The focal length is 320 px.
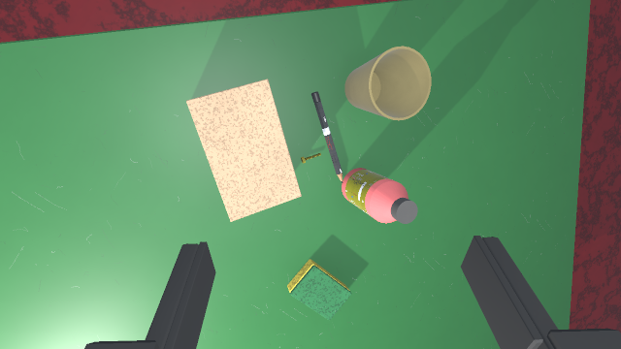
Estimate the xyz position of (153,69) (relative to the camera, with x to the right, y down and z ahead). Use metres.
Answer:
(-0.193, -0.130, 0.391)

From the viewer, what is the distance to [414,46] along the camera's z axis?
19.24 inches

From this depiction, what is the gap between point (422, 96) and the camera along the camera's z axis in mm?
404

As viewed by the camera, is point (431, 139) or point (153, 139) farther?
point (431, 139)

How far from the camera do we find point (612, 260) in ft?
5.932

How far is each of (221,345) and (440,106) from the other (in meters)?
0.522

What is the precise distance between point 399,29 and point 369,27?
0.050 m

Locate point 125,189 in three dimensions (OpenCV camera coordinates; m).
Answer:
(-0.239, 0.019, 0.409)

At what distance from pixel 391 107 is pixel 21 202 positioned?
1.575 feet

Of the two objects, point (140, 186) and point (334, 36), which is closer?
point (140, 186)

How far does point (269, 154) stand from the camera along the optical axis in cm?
37.3

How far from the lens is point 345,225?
519 mm

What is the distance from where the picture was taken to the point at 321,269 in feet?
1.640

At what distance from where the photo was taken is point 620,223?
175.8cm

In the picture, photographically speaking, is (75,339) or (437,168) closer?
(75,339)

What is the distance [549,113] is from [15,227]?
33.82 inches

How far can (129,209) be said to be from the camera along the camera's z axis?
416 mm
